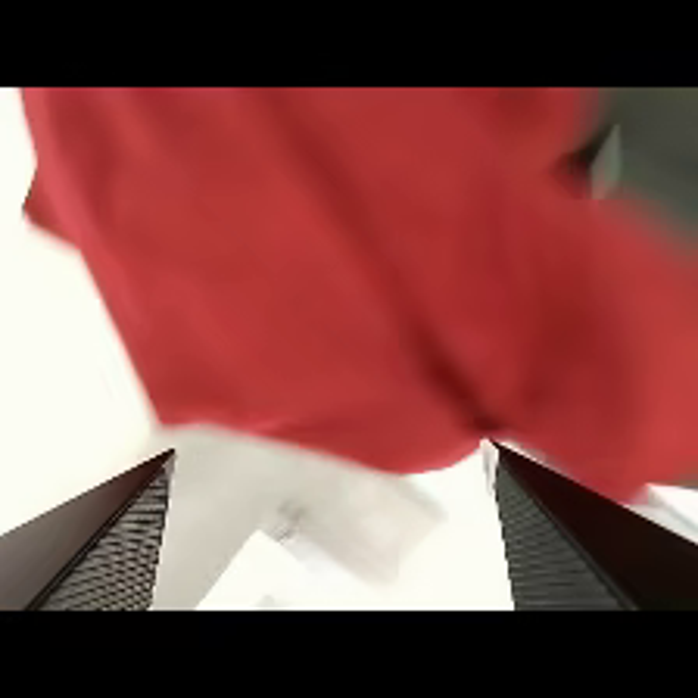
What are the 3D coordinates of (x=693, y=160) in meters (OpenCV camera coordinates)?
(0.136, -0.074, 0.276)

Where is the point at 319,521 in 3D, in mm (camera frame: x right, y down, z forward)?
(-3, 81, 375)

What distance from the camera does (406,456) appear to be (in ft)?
1.095

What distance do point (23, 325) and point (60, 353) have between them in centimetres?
2.9

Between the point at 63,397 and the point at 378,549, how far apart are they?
197 millimetres

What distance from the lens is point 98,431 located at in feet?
1.375

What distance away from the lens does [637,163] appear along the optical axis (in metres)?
0.282

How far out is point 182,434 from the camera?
1.300ft

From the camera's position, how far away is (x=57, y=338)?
0.416 metres

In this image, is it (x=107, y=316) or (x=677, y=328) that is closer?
(x=677, y=328)

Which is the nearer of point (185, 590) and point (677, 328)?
point (677, 328)

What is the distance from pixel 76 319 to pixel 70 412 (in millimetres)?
55

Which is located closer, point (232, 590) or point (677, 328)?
point (677, 328)

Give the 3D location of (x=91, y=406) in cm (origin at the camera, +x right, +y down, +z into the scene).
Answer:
(-13.0, 2.5, 41.7)

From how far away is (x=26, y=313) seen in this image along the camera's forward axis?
0.420m

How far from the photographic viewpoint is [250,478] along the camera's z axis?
38.5 cm

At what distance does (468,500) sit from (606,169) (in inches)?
6.06

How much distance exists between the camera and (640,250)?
0.285 metres

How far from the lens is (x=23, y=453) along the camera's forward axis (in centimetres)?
44.3

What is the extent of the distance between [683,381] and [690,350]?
0.041 ft

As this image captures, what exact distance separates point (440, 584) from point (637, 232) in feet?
0.600
